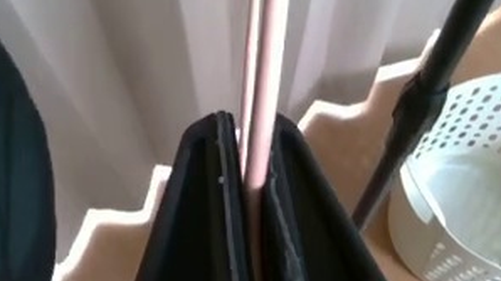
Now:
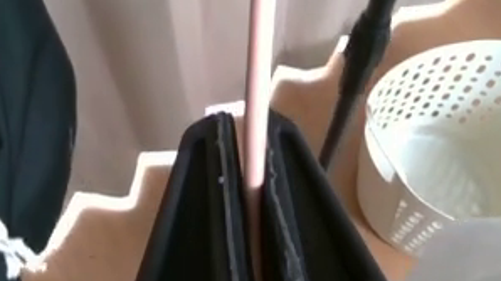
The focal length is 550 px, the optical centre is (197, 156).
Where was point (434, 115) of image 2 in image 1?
[470, 144]
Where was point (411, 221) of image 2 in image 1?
[448, 262]
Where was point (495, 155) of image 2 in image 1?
out of view
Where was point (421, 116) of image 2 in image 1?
[456, 146]
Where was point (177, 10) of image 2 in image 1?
[203, 35]
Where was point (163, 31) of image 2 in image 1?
[189, 55]
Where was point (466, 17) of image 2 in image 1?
out of view
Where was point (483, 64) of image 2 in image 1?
out of view
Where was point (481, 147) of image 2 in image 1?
out of view
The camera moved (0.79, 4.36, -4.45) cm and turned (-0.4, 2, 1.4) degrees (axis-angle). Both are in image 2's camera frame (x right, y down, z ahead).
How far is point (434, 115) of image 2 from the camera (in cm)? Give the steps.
Same point in image 1: (470, 144)
Lens distortion: small
Without the rotation = (470, 144) rotated by (0.4, -2, -1.4) degrees = (446, 134)
Parallax in y = 134 - 115 = 19 px
Pixels from centre = 134 - 156 = -22 px
Depth = (focal length * move down - pixels from centre * move ahead) / parallax = (550 * 4.36 - (-22) * (-4.45)) / 19 = (2398 - 97.9) / 19 = 2300.1 / 19 = 121.1 cm
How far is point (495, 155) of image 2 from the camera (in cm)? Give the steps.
Same point in image 1: out of view, so can't triangulate
Depth by eye ≈ 115.7 cm
